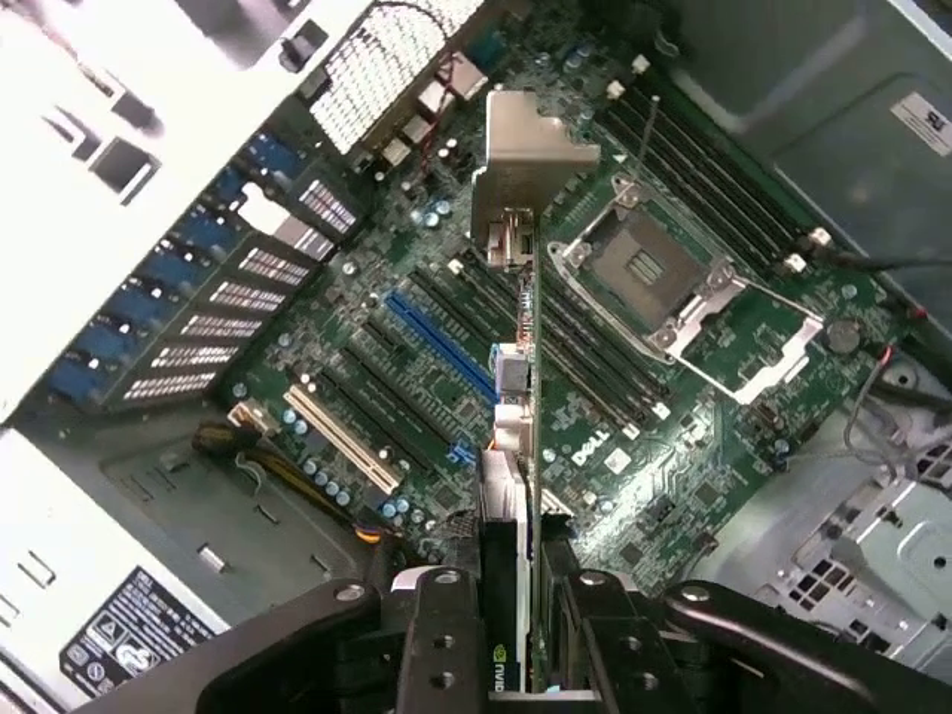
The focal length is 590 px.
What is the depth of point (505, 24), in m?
0.342
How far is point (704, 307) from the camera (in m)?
0.342
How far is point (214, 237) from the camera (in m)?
0.239
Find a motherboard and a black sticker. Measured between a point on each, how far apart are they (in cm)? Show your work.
Motherboard: at (670, 424), depth ~ 35.4 cm
Black sticker: at (140, 628), depth ~ 21.5 cm
Offset in the image plane ~ 25.0 cm
Depth offset = 35.4 - 21.5 = 13.9 cm
Straight-line distance = sqrt(offset in the image plane**2 + depth offset**2) = sqrt(25.0**2 + 13.9**2) = 28.6 cm
